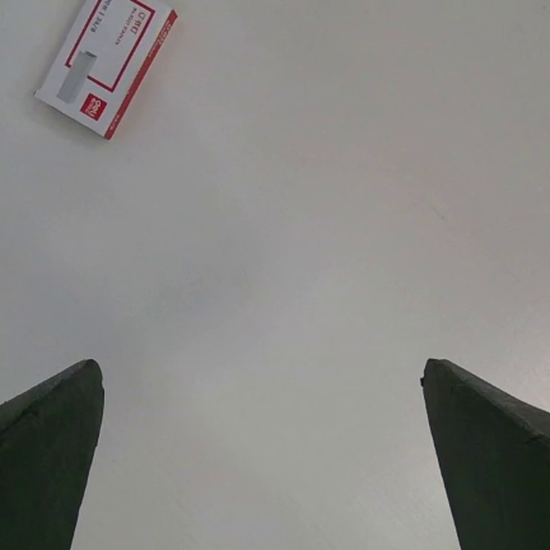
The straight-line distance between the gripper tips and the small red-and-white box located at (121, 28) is 19.9 centimetres.
